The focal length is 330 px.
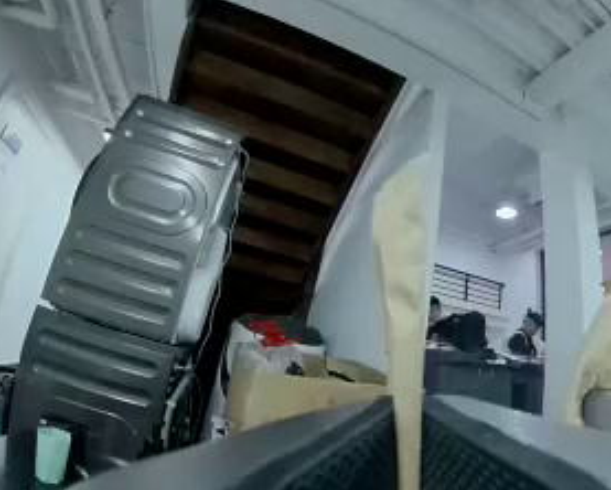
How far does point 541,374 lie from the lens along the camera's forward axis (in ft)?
4.679

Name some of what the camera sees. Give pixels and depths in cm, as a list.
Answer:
- tan paper strip [404,323]: 9.5 cm

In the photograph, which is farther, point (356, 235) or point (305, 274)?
point (305, 274)

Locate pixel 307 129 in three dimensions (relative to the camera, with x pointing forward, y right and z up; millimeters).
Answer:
(2113, -6, 743)

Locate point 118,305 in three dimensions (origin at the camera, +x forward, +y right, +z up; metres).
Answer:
(1.084, -0.618, -0.193)

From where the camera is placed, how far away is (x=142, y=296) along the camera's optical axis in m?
1.110

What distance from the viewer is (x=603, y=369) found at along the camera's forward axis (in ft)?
0.456

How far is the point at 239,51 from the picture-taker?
1802 mm

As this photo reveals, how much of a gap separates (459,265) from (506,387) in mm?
2699

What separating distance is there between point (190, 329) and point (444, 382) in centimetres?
104.1

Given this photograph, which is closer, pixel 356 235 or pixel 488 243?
pixel 356 235

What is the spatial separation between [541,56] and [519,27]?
0.251 metres

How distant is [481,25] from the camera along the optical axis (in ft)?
4.579

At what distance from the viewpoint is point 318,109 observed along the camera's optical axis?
1.958 m

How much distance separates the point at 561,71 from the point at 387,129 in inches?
44.59

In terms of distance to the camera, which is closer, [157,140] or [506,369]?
[157,140]

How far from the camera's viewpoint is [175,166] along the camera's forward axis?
123.9 cm

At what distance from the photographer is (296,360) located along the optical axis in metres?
1.165
